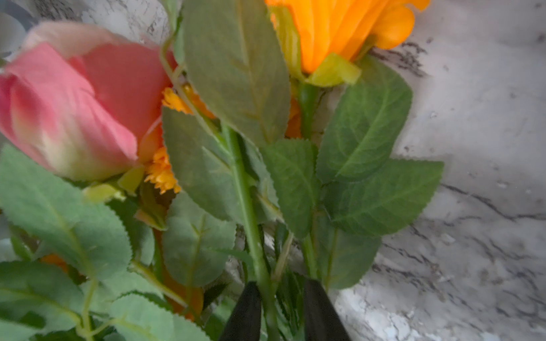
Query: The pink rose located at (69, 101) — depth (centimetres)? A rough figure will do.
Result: 7cm
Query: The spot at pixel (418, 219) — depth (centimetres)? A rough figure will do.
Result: 11cm
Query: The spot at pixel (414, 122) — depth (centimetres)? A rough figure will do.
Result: 10cm
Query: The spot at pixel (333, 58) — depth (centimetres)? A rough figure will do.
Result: 7cm
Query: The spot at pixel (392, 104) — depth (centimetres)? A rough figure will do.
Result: 8cm
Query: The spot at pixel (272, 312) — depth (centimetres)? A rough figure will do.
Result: 9cm
